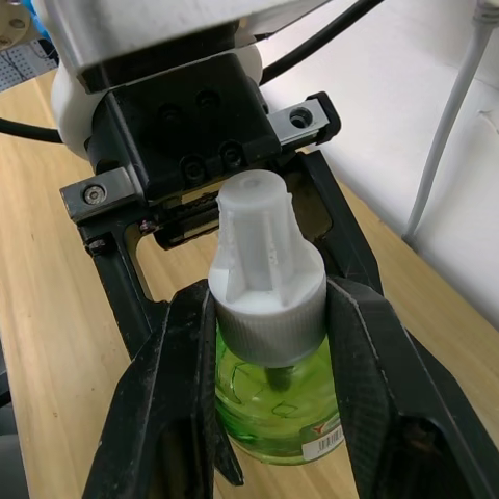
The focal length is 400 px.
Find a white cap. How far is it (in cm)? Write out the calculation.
Position in the image: (268, 285)
Edges: (267, 171), (267, 366)
Apparent size = 366 - 171 = 195 px
True size ≈ 4.3 cm
Distance from the camera = focal length × true size / apparent size = 400 × 4.3 / 195 = 8.8 cm
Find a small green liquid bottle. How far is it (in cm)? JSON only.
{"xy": [280, 413], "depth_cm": 9.7}
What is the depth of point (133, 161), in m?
0.10
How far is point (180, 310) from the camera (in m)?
0.08
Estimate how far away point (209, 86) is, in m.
0.10
